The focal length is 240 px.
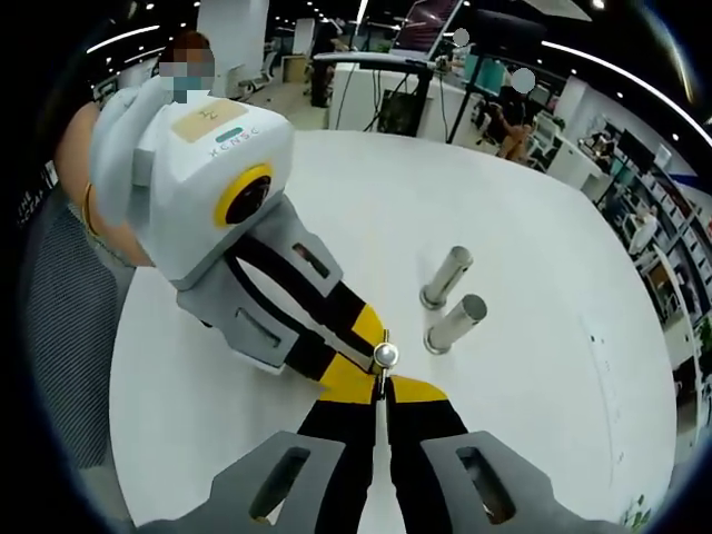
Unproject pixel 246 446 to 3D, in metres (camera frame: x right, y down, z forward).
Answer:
(-0.089, 0.126, 0.116)

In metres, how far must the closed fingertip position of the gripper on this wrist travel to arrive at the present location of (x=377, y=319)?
0.037

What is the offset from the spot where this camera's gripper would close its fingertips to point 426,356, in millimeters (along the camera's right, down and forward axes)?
(42, 9, 56)

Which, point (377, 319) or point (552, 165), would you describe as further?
point (552, 165)

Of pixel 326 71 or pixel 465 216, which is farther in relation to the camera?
pixel 326 71

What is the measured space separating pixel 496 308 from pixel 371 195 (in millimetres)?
205

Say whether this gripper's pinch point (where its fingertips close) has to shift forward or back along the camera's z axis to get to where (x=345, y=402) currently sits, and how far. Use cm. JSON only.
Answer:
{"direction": "back", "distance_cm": 4.6}

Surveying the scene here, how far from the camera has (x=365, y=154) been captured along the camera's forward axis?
14.39 inches

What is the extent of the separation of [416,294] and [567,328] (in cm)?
21.9

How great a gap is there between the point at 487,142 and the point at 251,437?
2.668m

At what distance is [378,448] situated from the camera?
0.436ft

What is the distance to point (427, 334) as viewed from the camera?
19.0 centimetres

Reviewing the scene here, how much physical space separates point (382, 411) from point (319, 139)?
0.431m

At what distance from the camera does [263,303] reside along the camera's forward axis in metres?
0.112

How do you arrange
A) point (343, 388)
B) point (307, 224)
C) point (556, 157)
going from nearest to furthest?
point (343, 388) < point (307, 224) < point (556, 157)

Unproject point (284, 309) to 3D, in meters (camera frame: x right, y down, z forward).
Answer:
(-0.073, 0.032, 0.187)

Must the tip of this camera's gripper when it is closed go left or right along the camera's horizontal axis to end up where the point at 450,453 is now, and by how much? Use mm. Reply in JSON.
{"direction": "right", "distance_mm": 17}

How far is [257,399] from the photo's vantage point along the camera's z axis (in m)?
0.140

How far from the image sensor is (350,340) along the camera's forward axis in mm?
139

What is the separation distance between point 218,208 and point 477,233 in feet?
0.975

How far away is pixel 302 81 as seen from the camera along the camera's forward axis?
3402 mm

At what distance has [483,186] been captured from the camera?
375mm

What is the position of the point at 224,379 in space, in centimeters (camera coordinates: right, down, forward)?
(-11.3, 8.4, 14.2)

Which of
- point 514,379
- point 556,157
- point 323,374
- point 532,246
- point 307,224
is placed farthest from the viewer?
point 556,157

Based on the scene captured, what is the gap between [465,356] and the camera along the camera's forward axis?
0.186m

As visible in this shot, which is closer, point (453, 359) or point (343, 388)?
point (343, 388)

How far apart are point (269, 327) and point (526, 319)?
9.89 inches
